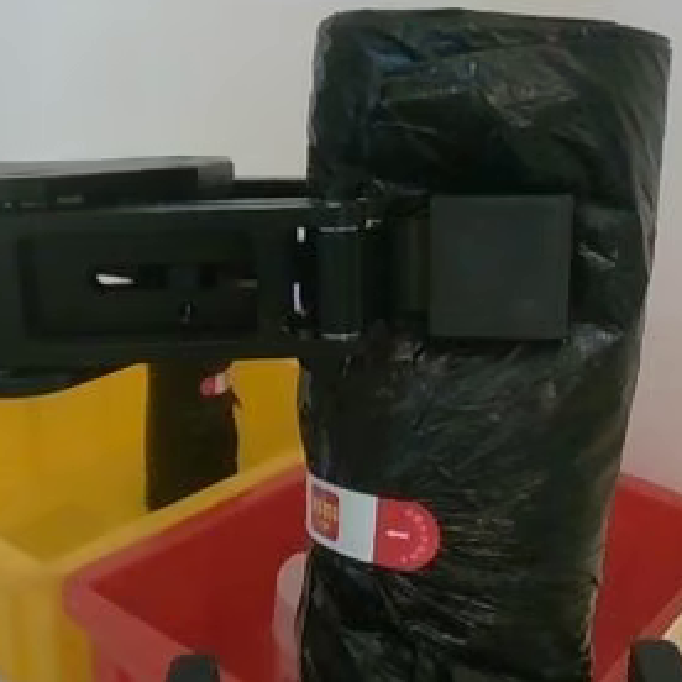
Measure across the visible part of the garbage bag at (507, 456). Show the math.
Physical size ≈ 4.9 cm
Edges: (306, 442), (619, 465)
Size in the image = √((619 − 306)² + (465 − 442)²) = 314 px
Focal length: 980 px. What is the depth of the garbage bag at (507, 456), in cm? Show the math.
Depth = focal length × physical size / size in the image = 980 × 4.9 / 314 = 15.3 cm
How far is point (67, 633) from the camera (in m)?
0.364
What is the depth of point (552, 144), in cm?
12.8
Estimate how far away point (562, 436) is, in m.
0.142
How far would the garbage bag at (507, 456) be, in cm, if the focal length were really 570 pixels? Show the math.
Depth = focal length × physical size / size in the image = 570 × 4.9 / 314 = 8.9 cm
